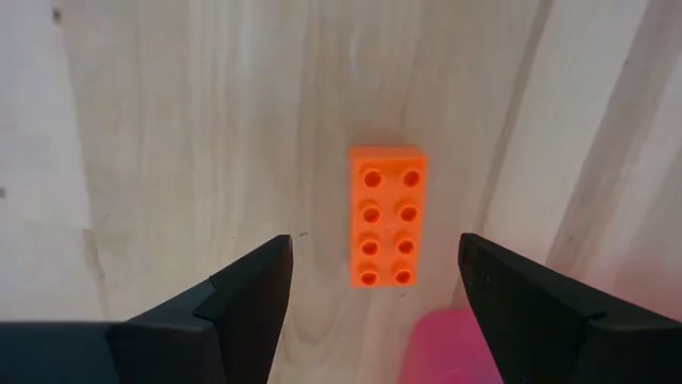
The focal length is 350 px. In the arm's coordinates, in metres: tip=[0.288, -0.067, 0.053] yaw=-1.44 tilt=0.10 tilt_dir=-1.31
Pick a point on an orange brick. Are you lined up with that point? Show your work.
Orange brick: at (388, 217)
Spot straight below the gripper: (358, 211)
Gap right in the image ≈ 0.013 m
Gap up in the image ≈ -0.003 m
Image right, in the arm's axes = (cos(yaw), sin(yaw)) = (cos(-1.44), sin(-1.44)) = (0.130, -0.991)
Image up, in the arm's axes = (-sin(yaw), cos(yaw)) = (0.991, 0.130)
Move = gap right * image right + gap up * image up = 0.013 * (0.130, -0.991) + (-0.003) * (0.991, 0.130) = (-0.001, -0.013) m
New position = tip + move = (0.288, -0.067) + (-0.001, -0.013) = (0.287, -0.080) m
Length of the move = sqrt((-0.001)^2 + (-0.013)^2) = 0.013 m
Lined up (within 0.02 m)? 0.013 < 0.02, so yes
